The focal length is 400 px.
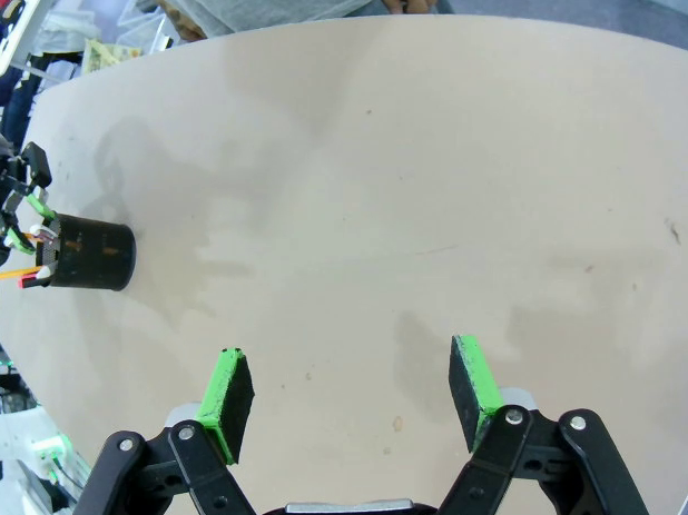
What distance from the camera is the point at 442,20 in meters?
0.274

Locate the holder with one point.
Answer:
[92, 254]

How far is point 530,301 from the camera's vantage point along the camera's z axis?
0.230 m

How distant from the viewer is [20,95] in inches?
73.22

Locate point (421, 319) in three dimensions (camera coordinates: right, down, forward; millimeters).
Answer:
(51, 41, 261)

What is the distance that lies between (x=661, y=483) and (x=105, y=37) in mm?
2931

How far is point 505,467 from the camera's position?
73mm

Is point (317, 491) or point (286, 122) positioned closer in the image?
point (317, 491)

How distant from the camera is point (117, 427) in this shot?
0.408m

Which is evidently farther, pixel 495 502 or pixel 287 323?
pixel 287 323

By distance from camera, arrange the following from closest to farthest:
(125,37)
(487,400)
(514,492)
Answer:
(487,400) < (514,492) < (125,37)

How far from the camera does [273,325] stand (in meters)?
0.314

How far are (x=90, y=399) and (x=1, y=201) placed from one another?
0.281 metres

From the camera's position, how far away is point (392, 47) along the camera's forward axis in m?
0.291

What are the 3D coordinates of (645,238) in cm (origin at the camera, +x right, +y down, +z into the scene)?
(18.4, -1.2, 19.9)

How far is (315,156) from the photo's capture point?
31.2 centimetres

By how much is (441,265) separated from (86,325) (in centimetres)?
45.8

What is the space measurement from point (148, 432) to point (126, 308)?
0.141m
